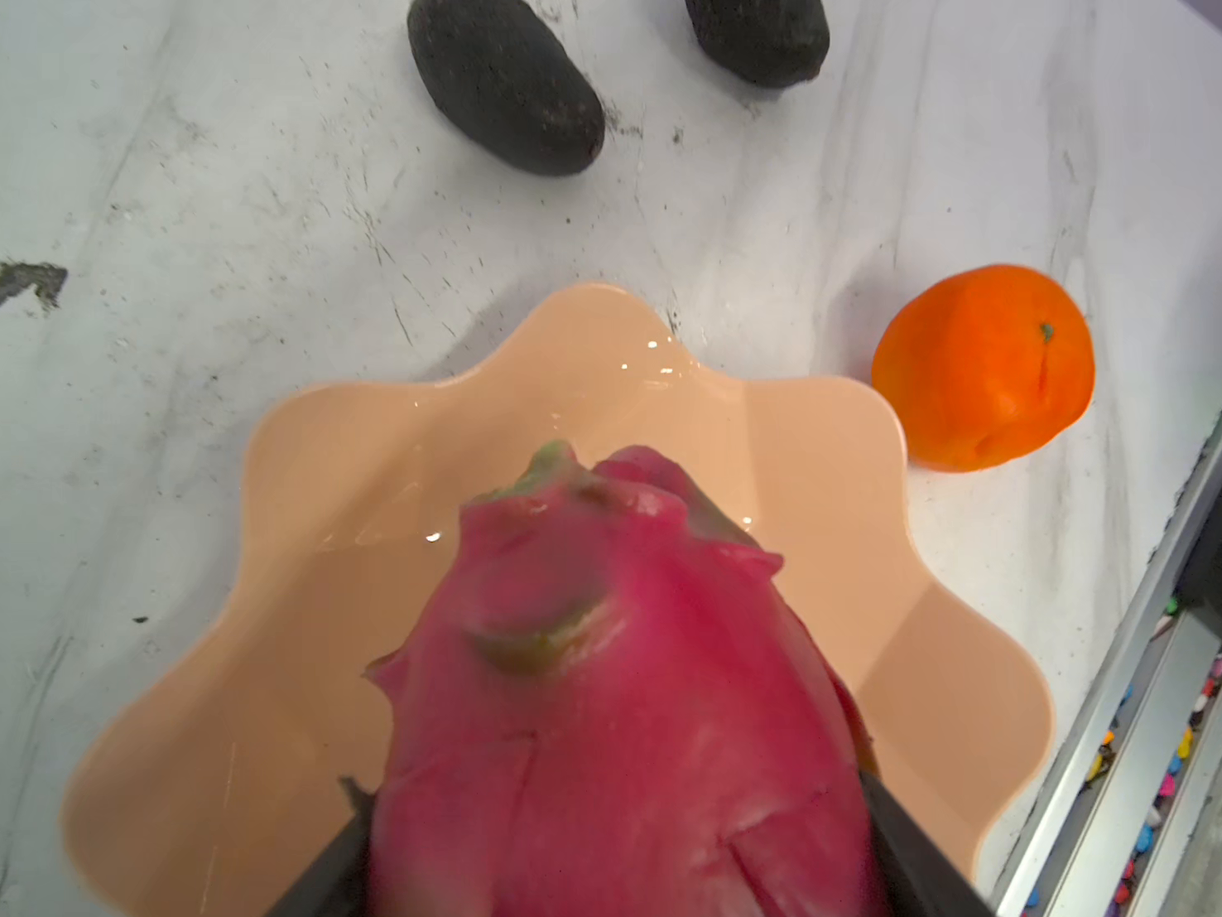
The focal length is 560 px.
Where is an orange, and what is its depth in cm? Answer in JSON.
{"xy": [986, 349], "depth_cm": 19.9}
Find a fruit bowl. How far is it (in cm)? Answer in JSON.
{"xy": [202, 809], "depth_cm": 14.4}
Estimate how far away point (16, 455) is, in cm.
20.3
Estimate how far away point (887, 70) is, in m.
0.309
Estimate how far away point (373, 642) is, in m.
0.184
